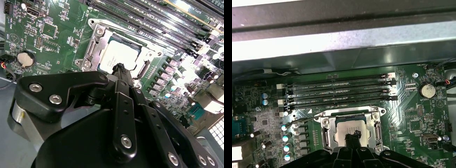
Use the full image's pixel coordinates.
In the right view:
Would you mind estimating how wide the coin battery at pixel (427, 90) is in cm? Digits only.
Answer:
2.3
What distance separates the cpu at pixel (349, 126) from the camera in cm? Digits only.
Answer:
19.1
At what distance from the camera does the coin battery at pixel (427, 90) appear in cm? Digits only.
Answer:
19.4
